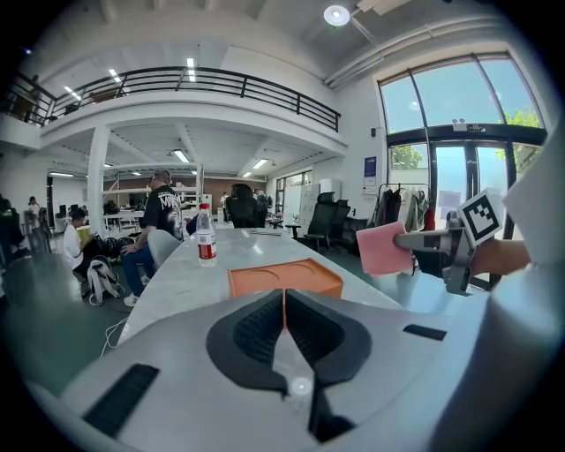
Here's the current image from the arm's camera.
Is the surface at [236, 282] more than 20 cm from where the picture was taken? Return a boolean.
true
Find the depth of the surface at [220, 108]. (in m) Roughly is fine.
around 1.72 m
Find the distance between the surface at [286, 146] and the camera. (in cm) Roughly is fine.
around 342 cm
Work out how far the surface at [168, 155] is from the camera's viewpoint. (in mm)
around 2911 mm
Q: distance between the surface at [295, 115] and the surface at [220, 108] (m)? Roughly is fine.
around 1.46 m
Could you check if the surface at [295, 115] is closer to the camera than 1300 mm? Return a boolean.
false
